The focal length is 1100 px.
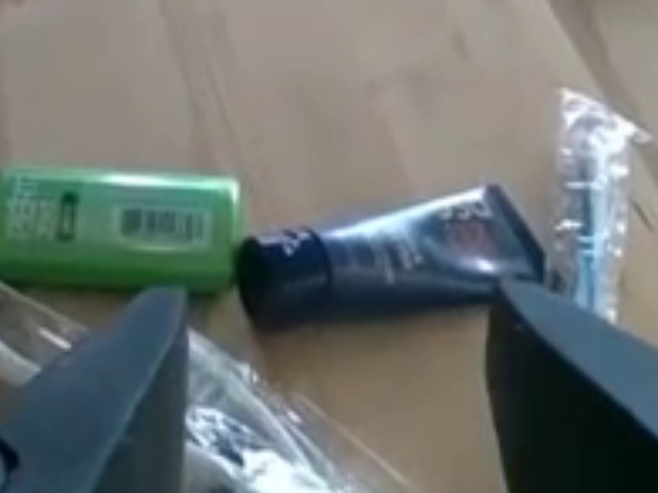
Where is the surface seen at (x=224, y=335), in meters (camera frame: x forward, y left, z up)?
(0.332, 0.032, -0.026)

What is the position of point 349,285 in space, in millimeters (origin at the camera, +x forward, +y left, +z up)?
(329, -5, -11)

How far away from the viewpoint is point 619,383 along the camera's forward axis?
0.08m

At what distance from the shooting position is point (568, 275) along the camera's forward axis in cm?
35.0

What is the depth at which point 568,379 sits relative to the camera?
0.09 meters

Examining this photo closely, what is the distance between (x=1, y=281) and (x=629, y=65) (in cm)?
25.3

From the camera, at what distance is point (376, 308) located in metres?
0.34

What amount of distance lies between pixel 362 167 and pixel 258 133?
39 mm

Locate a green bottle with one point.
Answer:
(75, 231)

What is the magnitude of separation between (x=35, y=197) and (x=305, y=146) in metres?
0.10

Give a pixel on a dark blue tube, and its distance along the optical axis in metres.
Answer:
(403, 258), 0.340 metres

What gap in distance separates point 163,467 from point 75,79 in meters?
0.32

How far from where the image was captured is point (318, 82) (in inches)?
15.88

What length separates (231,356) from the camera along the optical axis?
32.8cm

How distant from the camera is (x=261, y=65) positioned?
406 mm

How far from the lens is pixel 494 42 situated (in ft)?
1.41
